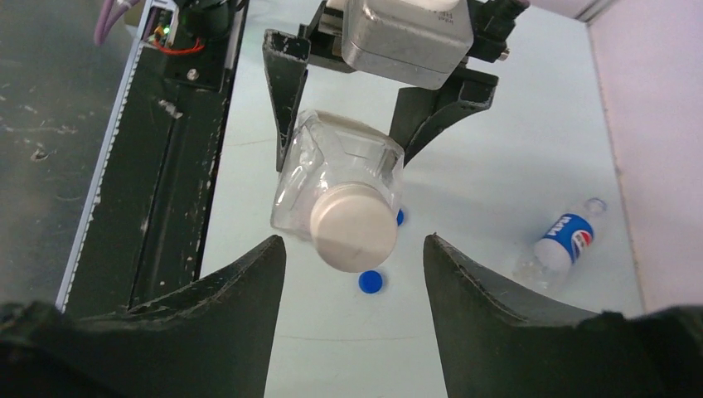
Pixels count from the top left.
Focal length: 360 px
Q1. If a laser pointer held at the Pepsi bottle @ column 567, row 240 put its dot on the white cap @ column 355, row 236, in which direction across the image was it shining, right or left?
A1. Left

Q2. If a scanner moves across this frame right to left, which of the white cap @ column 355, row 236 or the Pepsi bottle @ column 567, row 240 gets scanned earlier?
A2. The Pepsi bottle

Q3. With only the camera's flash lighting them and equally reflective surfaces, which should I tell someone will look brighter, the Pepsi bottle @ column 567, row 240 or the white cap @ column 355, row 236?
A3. The white cap

